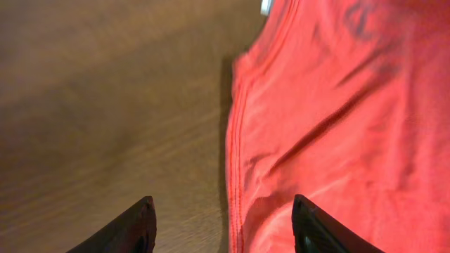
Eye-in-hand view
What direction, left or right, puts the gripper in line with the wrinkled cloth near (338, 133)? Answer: Going by the photo, right.
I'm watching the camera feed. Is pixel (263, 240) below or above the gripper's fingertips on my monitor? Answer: In the picture, pixel (263, 240) is below the gripper's fingertips.
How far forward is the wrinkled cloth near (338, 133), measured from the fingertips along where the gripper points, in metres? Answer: 0.103 metres in the pointing direction.
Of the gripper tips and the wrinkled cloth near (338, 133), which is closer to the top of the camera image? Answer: The wrinkled cloth near (338, 133) is nearer the top of the camera image than the gripper tips.
